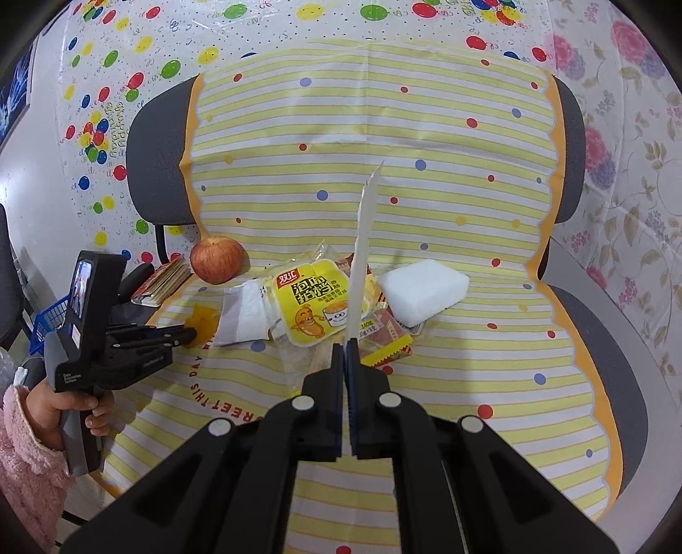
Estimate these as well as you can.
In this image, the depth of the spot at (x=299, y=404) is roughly 7.6 cm.
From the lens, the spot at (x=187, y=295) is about 35.4 cm away.
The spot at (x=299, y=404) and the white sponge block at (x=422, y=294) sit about 21.1 cm from each other.
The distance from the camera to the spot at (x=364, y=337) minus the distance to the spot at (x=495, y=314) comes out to -6.5 cm.
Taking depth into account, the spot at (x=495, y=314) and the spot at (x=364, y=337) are 18.2 cm apart.
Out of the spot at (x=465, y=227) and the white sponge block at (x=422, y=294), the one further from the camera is the spot at (x=465, y=227).
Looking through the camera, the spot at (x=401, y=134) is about 28.5 cm away.
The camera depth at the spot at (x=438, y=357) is 23.6 cm.
